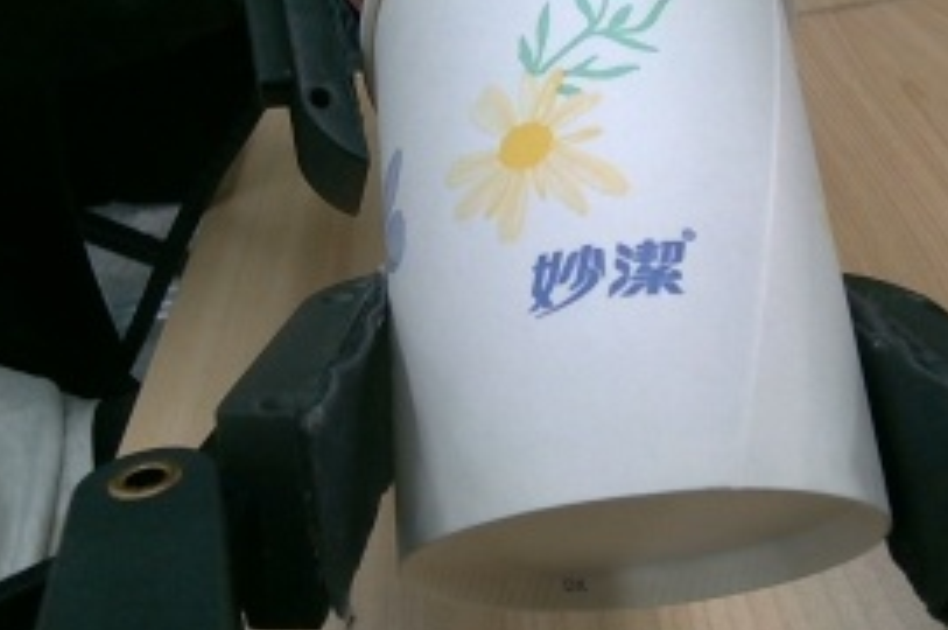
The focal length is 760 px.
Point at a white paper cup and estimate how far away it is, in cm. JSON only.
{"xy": [638, 456], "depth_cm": 6.5}
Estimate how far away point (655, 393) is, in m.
0.067
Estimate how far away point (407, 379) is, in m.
0.081
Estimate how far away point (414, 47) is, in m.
0.090
